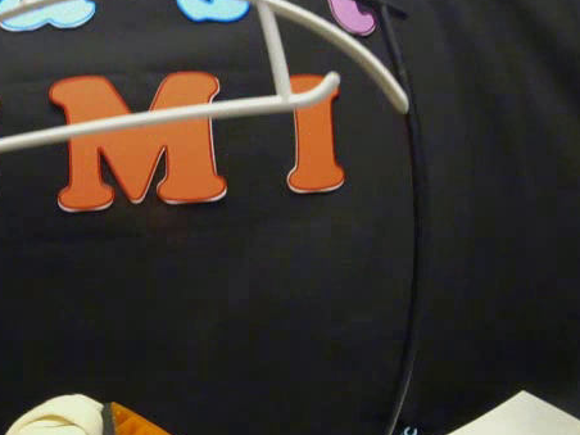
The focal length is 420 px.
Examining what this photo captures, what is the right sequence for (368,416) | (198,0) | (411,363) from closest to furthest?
(411,363), (198,0), (368,416)

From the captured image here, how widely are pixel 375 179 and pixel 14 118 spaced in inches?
34.91

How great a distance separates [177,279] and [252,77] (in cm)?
55.4

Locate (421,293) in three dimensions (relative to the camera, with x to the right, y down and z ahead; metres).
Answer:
(0.186, 0.106, 0.528)

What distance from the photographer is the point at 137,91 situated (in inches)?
32.22

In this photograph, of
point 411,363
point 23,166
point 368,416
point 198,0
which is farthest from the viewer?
point 368,416

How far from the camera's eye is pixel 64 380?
749 millimetres

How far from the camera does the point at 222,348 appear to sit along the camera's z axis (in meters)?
0.884

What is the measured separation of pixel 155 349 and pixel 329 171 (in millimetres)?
616

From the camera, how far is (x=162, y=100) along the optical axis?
0.852 m

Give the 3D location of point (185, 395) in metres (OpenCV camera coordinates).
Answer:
(-0.203, 0.467, 0.854)

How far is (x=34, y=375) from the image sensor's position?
0.723m

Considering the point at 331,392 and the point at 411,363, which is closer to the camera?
the point at 411,363

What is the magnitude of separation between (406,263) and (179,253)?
63.0 centimetres

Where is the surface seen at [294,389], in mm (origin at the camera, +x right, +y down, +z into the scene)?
(51, 477, 972)

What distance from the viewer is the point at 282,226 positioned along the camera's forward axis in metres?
0.946

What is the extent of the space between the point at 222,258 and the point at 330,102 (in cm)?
51.3

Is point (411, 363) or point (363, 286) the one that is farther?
point (363, 286)

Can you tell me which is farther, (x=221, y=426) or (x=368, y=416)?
(x=368, y=416)

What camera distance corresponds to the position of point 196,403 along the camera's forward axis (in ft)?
2.844

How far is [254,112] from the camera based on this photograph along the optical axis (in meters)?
0.210

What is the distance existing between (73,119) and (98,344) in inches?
22.28

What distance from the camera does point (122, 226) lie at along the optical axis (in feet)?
2.615
